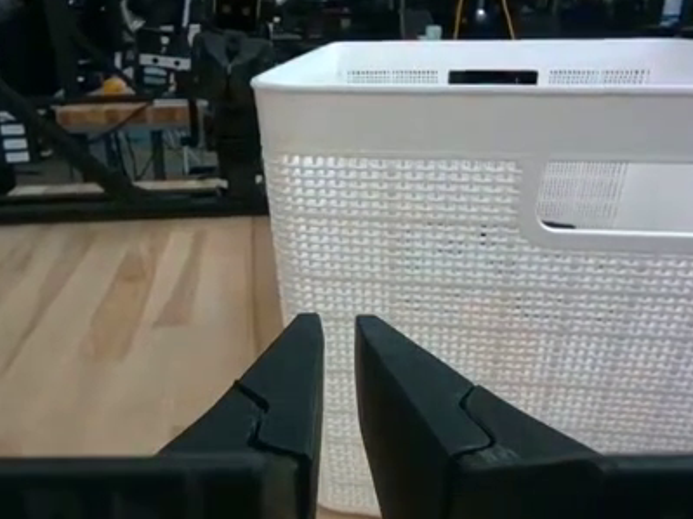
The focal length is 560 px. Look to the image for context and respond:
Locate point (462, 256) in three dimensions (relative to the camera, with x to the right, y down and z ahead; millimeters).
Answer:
(43, -1, 216)

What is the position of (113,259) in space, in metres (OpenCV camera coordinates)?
(-0.255, 0.000, 0.597)

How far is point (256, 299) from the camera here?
1.697ft

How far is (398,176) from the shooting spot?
0.202m

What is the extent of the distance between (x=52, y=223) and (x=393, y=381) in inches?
28.93

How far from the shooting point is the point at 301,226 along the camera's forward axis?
0.712 ft

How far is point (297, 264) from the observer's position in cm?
22.5

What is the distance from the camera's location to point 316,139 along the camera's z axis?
199 mm

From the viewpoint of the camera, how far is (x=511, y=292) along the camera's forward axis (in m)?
0.222

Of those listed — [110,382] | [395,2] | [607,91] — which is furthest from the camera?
[395,2]

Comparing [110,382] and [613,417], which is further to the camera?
[110,382]

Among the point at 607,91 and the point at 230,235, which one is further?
the point at 230,235

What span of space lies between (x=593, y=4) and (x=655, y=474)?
459.6 cm

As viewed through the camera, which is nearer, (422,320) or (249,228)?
(422,320)

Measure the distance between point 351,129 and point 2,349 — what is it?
1.231 feet

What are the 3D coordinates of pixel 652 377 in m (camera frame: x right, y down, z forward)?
(0.121, 0.047, 0.235)

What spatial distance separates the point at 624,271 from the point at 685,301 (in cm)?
2.6

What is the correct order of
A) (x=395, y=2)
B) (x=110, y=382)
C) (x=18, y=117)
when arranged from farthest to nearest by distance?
(x=395, y=2) > (x=18, y=117) > (x=110, y=382)

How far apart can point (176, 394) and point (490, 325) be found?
0.241 metres

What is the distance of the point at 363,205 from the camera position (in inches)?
8.24

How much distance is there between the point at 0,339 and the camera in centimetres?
44.0

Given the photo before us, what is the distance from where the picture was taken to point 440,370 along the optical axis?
0.082m

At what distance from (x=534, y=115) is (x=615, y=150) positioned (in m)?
0.030
